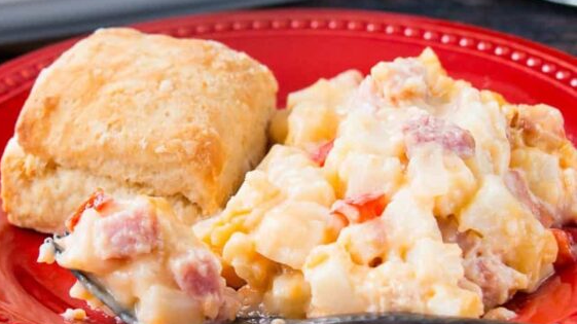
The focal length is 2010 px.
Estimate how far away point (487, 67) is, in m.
0.604
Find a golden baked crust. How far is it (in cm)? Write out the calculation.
Position in the image: (137, 126)
Endpoints: (3, 160), (275, 88)
Span in the image = √((275 − 3)² + (160 − 88)²) = 281 px
Physical span ≈ 7.7 cm
Distance from the camera = focal length × physical span / span in the image = 2010 × 7.7 / 281 = 55.1 cm
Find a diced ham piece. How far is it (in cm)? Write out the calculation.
Position in the image: (438, 135)
Endpoints: (404, 127), (474, 144)
Span in the image = √((474 − 404)² + (144 − 127)²) = 72 px
Physical span ≈ 1.8 cm
Distance from the camera = focal length × physical span / span in the image = 2010 × 1.8 / 72 = 50.2 cm
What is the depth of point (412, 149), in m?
0.502
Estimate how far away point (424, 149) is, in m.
0.501
